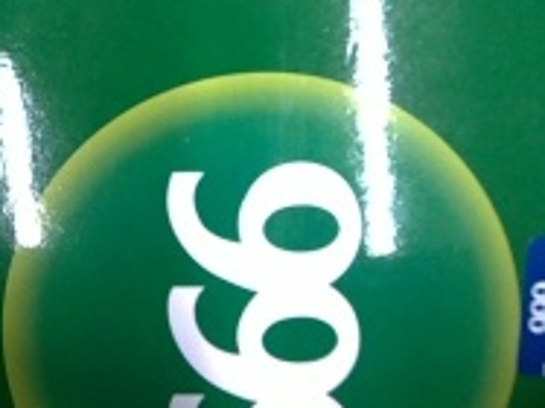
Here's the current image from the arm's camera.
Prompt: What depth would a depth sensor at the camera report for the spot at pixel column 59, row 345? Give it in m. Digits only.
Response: 0.069

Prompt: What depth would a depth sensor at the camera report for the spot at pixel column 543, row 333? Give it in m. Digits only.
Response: 0.080

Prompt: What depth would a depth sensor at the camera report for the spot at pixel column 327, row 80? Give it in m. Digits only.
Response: 0.069

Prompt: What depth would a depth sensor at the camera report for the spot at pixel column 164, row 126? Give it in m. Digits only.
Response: 0.067

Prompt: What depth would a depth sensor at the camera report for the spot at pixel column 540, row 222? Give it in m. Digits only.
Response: 0.077

